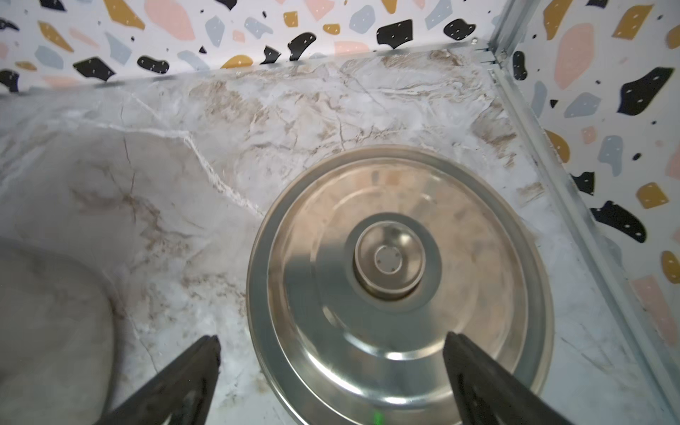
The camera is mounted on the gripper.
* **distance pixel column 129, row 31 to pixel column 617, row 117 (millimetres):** 622
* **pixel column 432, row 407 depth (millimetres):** 173
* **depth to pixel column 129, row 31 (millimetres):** 354
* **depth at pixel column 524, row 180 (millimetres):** 250
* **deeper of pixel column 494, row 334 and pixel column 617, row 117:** pixel column 617, row 117
